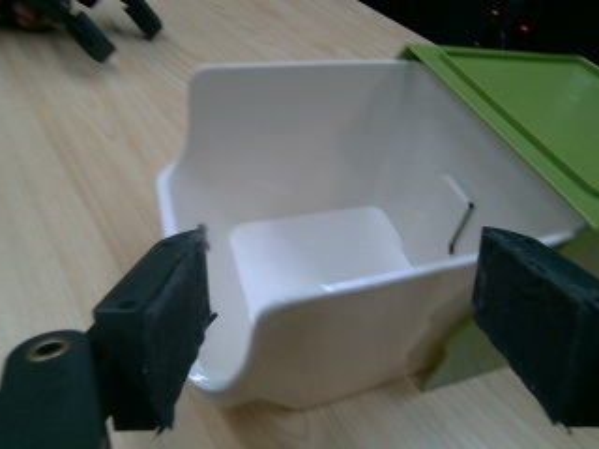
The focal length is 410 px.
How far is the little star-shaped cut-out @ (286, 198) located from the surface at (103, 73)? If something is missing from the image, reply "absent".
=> absent
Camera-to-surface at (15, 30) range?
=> 41.3 centimeters.
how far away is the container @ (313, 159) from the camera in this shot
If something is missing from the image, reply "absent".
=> 26.9 centimeters.
